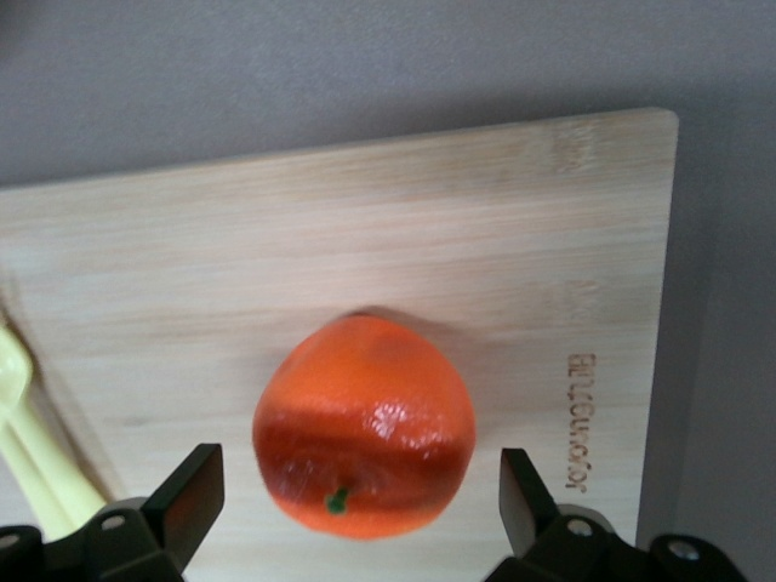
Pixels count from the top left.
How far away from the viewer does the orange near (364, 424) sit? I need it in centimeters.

13.7 cm

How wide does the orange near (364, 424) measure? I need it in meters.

0.070 m

